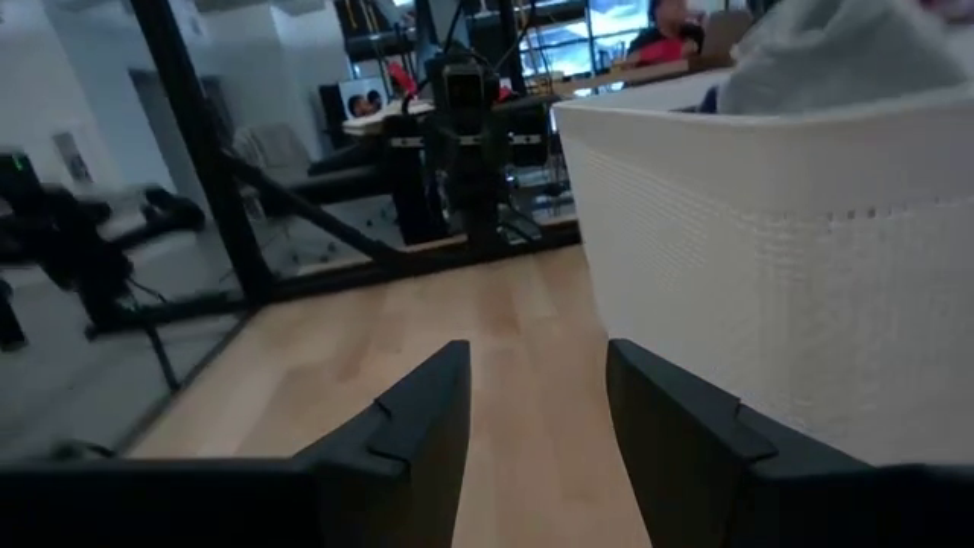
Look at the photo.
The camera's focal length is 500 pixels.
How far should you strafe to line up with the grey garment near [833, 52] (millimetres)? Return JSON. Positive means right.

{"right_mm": 155}

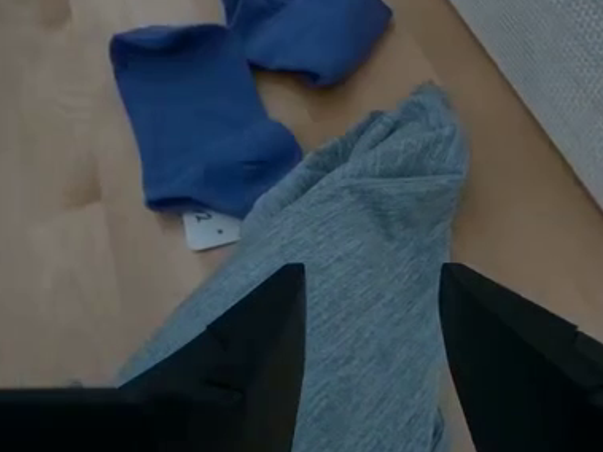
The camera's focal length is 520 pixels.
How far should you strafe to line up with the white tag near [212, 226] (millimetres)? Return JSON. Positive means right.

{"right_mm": -72}

